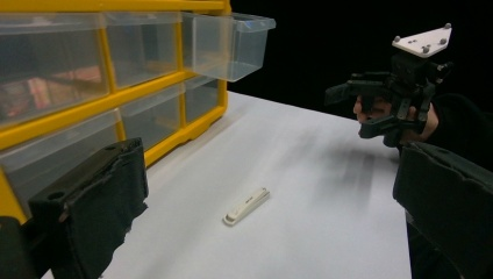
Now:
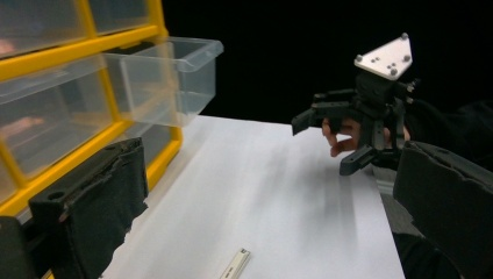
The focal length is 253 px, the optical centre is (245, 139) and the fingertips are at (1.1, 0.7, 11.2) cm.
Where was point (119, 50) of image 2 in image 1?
[192, 14]
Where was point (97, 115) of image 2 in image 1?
[165, 64]
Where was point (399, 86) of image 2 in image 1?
[431, 66]
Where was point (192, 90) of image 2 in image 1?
[244, 59]
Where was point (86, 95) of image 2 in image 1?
[161, 43]
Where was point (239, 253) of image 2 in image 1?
[260, 189]
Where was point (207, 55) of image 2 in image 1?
[262, 25]
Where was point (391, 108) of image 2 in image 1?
[421, 89]
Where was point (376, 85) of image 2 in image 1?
[408, 64]
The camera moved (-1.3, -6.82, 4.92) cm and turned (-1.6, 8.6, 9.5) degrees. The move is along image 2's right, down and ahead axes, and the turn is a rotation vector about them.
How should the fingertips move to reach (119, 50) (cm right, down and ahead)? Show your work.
Same point in image 1: (192, 14)
Lens distortion: small
Without the rotation = (192, 14) rotated by (1.6, -8.6, -9.5) degrees = (127, 13)
Parallax in y = 13 − 50 = -37 px
Pixels from centre = 13 − 139 = -126 px
Depth = (focal length × move down − pixels from centre × move ahead) / parallax = (253 × (-6.82) − (-126) × 4.92) / (-37) = (-1725.46 − (-619.92)) / (-37) = -1105.54 / (-37) = 29.9 cm
Right of the camera ≈ -15.0 cm
Down from the camera ≈ -10.6 cm
From the fingertips = (right, down, depth) − fingertips = (-15.0, -10.6, 29.9) − (1.1, 0.7, 11.2) = (-16.1, -11.3, 18.7) cm
Is that point where the fingertips would close? no
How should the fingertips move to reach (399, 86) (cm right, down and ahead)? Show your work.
Same point in image 1: (431, 66)
Lens distortion: small
Without the rotation = (431, 66) rotated by (1.6, -8.6, -9.5) degrees = (366, 41)
Parallax in y = 41 − 86 = -45 px
Pixels from centre = 41 − 139 = -98 px
Depth = (focal length × move down − pixels from centre × move ahead) / parallax = (253 × (-6.82) − (-98) × 4.92) / (-45) = (-1725.46 − (-482.16)) / (-45) = -1243.3 / (-45) = 27.6 cm
Right of the camera ≈ 17.0 cm
Down from the camera ≈ -5.9 cm
From the fingertips = (right, down, depth) − fingertips = (17.0, -5.9, 27.6) − (1.1, 0.7, 11.2) = (15.9, -6.6, 16.4) cm
Is that point where the fingertips would close? no
